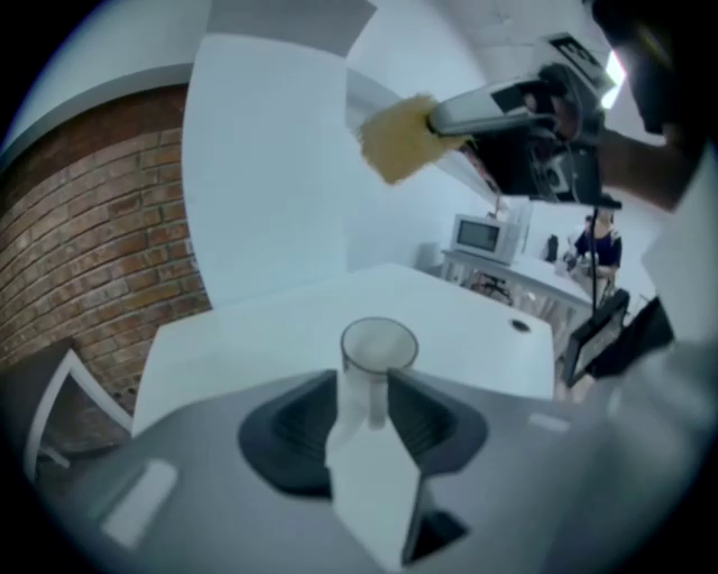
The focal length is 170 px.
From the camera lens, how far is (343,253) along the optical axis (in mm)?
539

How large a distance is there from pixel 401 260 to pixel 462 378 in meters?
0.896

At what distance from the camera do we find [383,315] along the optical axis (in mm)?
369

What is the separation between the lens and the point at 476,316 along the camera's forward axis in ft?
1.185

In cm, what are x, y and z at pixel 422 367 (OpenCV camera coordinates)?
(9.8, 12.8, 24.2)

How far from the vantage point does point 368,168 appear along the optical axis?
66.9 centimetres

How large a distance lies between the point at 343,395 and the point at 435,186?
130.8cm

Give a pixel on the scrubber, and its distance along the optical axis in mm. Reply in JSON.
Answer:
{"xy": [396, 137], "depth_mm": 96}

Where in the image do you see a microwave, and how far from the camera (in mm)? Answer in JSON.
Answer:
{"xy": [484, 233], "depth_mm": 930}

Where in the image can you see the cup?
[378,355]

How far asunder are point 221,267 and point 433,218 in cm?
126.9

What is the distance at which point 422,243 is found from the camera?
115.0cm

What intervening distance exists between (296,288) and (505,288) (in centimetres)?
281.6

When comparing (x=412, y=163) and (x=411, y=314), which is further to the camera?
(x=411, y=314)

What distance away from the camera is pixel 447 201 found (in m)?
1.187

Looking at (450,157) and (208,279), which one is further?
(450,157)

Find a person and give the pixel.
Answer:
(595,241)

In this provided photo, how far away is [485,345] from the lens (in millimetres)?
277

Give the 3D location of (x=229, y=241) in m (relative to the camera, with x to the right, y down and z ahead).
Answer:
(-0.303, -0.103, 0.327)

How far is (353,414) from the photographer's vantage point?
17.7 centimetres

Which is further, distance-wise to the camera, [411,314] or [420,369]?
[411,314]
